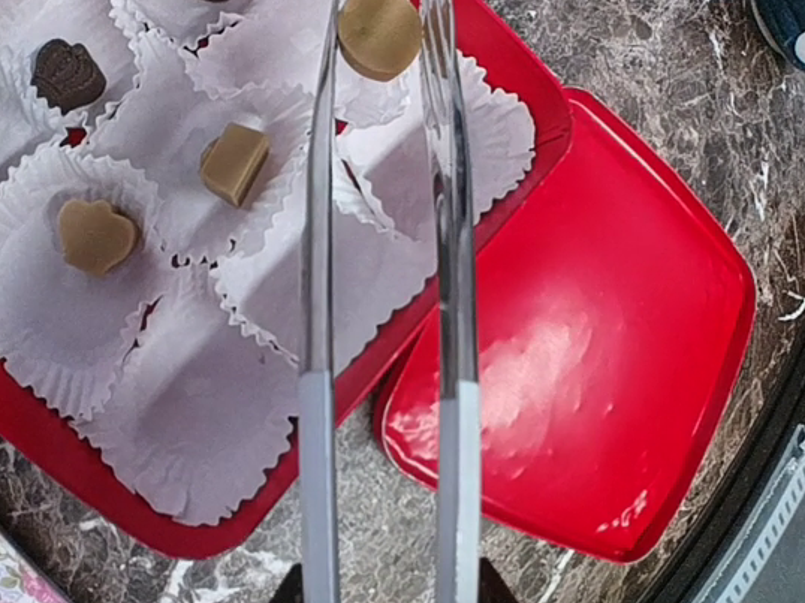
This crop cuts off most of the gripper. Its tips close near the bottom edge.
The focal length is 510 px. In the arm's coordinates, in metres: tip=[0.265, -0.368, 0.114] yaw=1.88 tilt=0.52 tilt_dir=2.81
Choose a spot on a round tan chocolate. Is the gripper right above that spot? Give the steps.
Round tan chocolate: pixel (377, 32)
Going straight down, the gripper lands at: (305, 456)
Error right in the image ≈ 0.008 m
Error up in the image ≈ 0.123 m
Image right, in the arm's axes = (cos(yaw), sin(yaw)) = (cos(1.88), sin(1.88)) = (-0.304, 0.953)
Image up, in the arm's axes = (-sin(yaw), cos(yaw)) = (-0.953, -0.304)
Move = error right × image right + error up × image up = 0.008 × (-0.304, 0.953) + 0.123 × (-0.953, -0.304) = (-0.120, -0.030) m
New position = tip + move = (0.265, -0.368) + (-0.120, -0.030) = (0.145, -0.398) m
Distance to move = √((-0.120)² + (-0.030)²) = 0.124 m
Lined up (within 0.02 m)? 0.124 ≥ 0.02, so no
